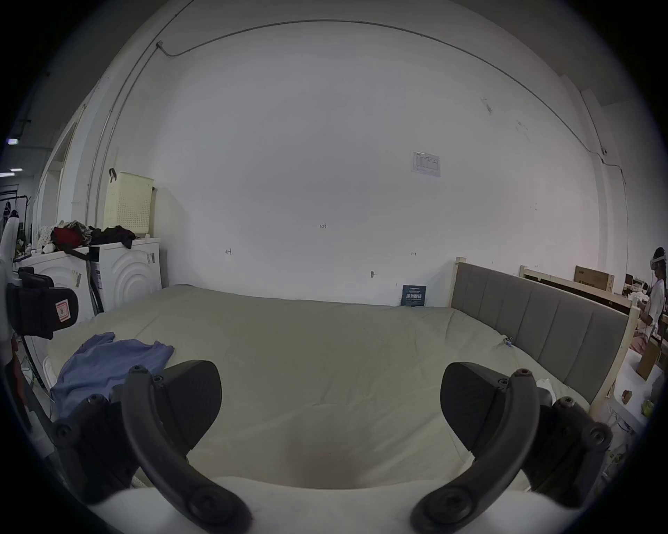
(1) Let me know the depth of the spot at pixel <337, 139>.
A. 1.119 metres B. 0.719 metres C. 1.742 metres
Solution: A.
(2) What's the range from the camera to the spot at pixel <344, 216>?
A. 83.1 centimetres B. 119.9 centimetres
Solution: B.
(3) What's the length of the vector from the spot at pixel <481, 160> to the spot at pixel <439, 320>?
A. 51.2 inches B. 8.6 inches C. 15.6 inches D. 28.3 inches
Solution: A.
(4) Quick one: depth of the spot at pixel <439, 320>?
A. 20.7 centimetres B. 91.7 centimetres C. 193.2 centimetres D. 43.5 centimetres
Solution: B.
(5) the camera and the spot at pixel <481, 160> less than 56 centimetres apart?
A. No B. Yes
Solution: A.
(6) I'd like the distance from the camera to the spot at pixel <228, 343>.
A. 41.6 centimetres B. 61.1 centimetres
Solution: B.
